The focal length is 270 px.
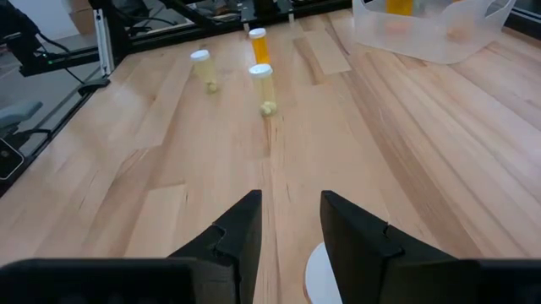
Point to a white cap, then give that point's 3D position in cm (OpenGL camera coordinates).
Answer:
[322, 274], at (3.7, -8.5, -19.1)

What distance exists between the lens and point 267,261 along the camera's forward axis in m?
0.207

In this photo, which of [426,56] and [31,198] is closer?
[31,198]

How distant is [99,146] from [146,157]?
0.305 feet

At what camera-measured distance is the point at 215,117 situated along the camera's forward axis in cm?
37.6

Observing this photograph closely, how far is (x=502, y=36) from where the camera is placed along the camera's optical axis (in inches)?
15.85

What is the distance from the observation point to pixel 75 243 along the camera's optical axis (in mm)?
254

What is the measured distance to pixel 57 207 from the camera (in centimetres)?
29.6

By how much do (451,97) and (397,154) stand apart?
0.121 m

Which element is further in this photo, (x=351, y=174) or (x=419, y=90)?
(x=419, y=90)

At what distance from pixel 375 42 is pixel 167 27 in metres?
0.536

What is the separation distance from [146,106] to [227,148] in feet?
0.668

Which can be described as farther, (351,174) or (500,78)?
(500,78)

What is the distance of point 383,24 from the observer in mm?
412

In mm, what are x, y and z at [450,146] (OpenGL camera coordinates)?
(172, 6, -261)

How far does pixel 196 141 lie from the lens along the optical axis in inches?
13.47

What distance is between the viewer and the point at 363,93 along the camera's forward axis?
1.171 feet

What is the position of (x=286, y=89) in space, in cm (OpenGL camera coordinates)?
(2.4, 9.3, -40.2)
